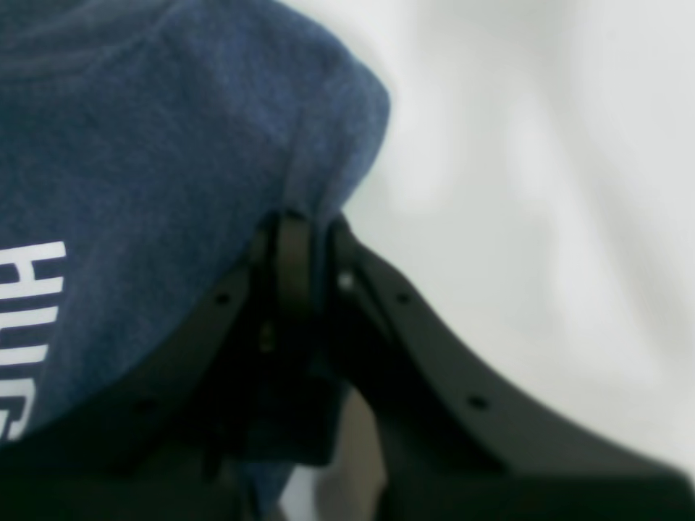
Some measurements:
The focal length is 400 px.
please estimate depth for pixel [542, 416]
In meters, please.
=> 0.059
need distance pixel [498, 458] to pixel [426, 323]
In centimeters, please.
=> 3.0
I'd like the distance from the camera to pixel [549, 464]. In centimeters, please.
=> 5.1
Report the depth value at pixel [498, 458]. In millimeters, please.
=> 51
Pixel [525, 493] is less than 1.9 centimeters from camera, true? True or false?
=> False.
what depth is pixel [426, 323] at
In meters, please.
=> 0.078
